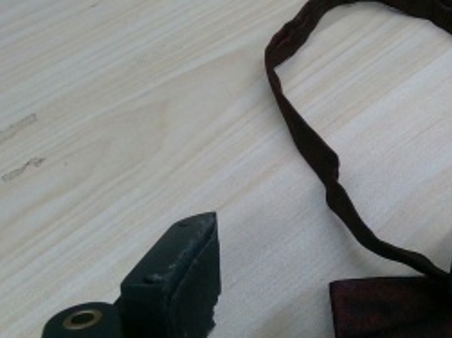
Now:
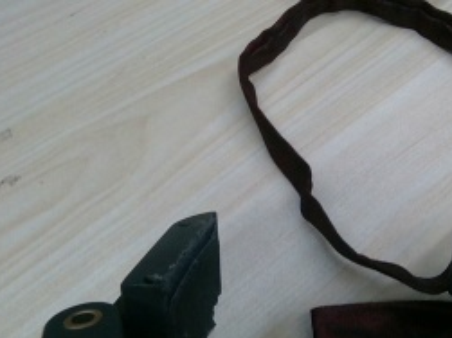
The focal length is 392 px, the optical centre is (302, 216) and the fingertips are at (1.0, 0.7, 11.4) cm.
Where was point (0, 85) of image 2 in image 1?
[25, 72]
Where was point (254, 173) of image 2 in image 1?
[273, 154]
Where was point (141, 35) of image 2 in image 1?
[161, 24]
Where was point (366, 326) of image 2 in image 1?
[383, 299]
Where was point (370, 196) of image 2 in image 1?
[385, 177]
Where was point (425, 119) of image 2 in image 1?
[440, 104]
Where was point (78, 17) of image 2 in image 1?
[100, 7]
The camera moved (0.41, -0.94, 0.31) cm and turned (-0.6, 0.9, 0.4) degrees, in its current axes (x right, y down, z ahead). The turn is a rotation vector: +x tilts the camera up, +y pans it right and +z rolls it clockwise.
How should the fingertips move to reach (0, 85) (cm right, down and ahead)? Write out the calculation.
In image 1: (25, 72)
Lens distortion: small
Without the rotation = (25, 72) rotated by (0.6, -0.9, -0.4) degrees = (14, 68)
Shift in y = 68 - 85 = -17 px
Pixels from centre = 68 - 216 = -148 px
Depth = (focal length * move down - pixels from centre * move ahead) / shift = (392 * (-0.94) - (-148) * 0.31) / (-17) = (-368.48 - (-45.88)) / (-17) = -322.6 / (-17) = 19.0 cm
Right of the camera ≈ -14.8 cm
Down from the camera ≈ -6.4 cm
From the fingertips = (right, down, depth) - fingertips = (-14.8, -6.4, 19.0) - (1.0, 0.7, 11.4) = (-15.8, -7.1, 7.6) cm
Between the fingers? no
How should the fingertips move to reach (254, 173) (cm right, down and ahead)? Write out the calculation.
In image 1: (273, 154)
Lens distortion: small
Without the rotation = (273, 154) rotated by (0.6, -0.9, -0.4) degrees = (266, 150)
Shift in y = 150 - 173 = -23 px
Pixels from centre = 150 - 216 = -66 px
Depth = (focal length * move down - pixels from centre * move ahead) / shift = (392 * (-0.94) - (-66) * 0.31) / (-23) = (-368.48 - (-20.46)) / (-23) = -348.02 / (-23) = 15.1 cm
Right of the camera = (x - centre x) * depth / focal length = (254 - 302) * 15.1 / 392 = -1.8 cm
Down from the camera = (y - centre y) * depth / focal length = (173 - 216) * 15.1 / 392 = -1.7 cm
From the fingertips = (right, down, depth) - fingertips = (-1.8, -1.7, 15.1) - (1.0, 0.7, 11.4) = (-2.8, -2.4, 3.7) cm
Between the fingers? no
